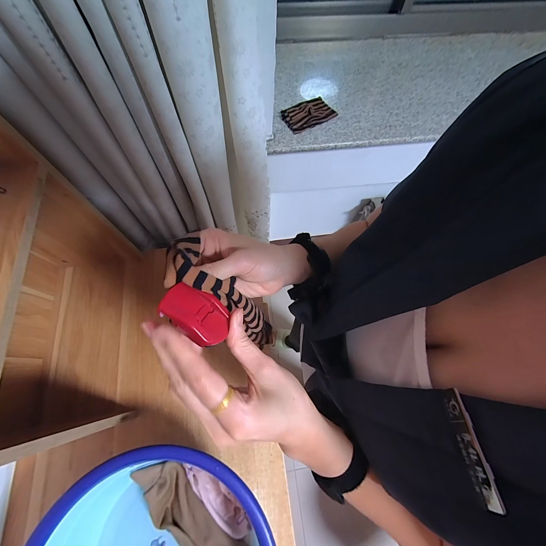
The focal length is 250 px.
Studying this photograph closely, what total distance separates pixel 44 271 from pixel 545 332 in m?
0.890

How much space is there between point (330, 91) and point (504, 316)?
0.790m

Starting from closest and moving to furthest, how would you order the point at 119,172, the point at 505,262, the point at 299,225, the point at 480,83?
the point at 505,262 < the point at 119,172 < the point at 480,83 < the point at 299,225

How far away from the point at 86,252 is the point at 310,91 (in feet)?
2.484

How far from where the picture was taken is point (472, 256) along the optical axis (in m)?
0.184

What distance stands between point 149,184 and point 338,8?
78.5cm

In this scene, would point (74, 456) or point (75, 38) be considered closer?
point (75, 38)

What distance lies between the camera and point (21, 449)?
292mm

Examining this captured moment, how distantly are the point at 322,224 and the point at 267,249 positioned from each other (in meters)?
1.157

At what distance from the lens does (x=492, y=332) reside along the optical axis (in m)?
0.184

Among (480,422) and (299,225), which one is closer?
(480,422)

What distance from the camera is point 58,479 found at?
51.6 cm

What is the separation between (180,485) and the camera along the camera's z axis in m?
0.495

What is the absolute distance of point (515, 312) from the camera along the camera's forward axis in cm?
17.2

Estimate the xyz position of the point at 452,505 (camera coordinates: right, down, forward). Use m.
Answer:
(0.123, 0.159, 0.171)

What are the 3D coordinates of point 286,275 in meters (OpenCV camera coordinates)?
(0.015, 0.003, 0.273)

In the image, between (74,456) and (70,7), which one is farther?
(74,456)

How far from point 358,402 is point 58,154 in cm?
61.8

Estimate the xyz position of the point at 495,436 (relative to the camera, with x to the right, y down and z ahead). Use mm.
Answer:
(145, 107, 163)

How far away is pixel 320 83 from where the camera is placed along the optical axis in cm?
74.7

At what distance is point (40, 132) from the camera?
1.351 ft

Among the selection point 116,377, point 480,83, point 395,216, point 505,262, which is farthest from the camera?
point 480,83

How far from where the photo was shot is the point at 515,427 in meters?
0.156
